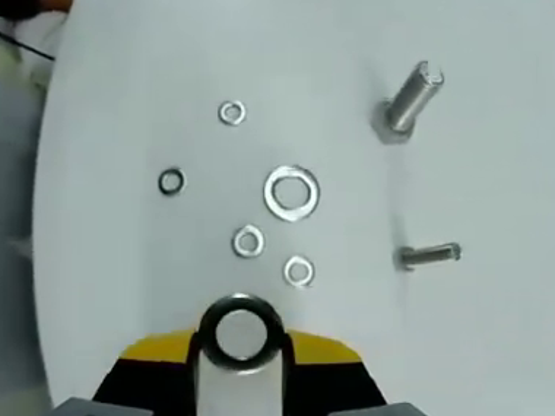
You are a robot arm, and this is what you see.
Would you say point (440,94) or the large washer at pixel (240,332) is farther from the camera?
A: point (440,94)
B: the large washer at pixel (240,332)
-> A
How far is the large washer at pixel (240,332) located from point (440,94)?
A: 9 in
B: 6 in
-> A
Quick one: depth of point (145,124)?
A: 4 in
B: 8 in
C: 2 in
-> B
Point (418,177) vs point (37,24): is the first one farther from the camera?
A: No
B: Yes
-> A
Which is at less depth: point (123,254) or point (190,377)?
A: point (190,377)
B: point (123,254)
-> A
What's the range from the camera to point (133,221)?
A: 7 in
B: 12 in
-> A
How much distance lies between point (37,24) and point (190,377), point to point?
A: 35 in
B: 17 in
-> A
